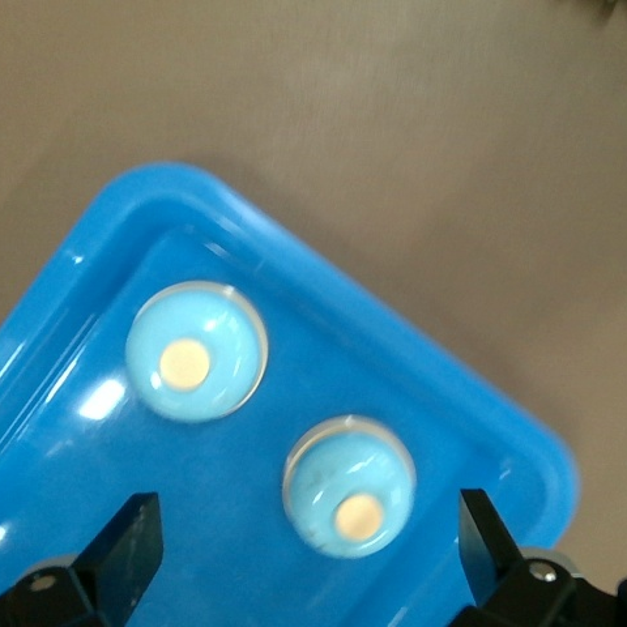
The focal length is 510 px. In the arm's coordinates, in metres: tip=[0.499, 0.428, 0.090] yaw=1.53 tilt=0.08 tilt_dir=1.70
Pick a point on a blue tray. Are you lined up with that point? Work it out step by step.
Blue tray: pixel (25, 470)
Spot straight below the gripper: (305, 415)
Offset right in the picture ≈ -0.136 m
Offset up in the picture ≈ -0.022 m
Picture right, in the arm's axes = (cos(yaw), sin(yaw)) = (cos(1.53), sin(1.53)) = (0.041, 0.999)
Picture up, in the arm's axes = (-sin(yaw), cos(yaw)) = (-0.999, 0.041)
Move = offset right * picture right + offset up * picture up = -0.136 * (0.041, 0.999) + (-0.022) * (-0.999, 0.041) = (0.016, -0.137) m
Goal = tip + move = (0.499, 0.428) + (0.016, -0.137) = (0.515, 0.291) m
Distance to move = sqrt(0.016^2 + (-0.137)^2) = 0.138 m
Lined up (within 0.02 m)? 0.138 >= 0.02, so no
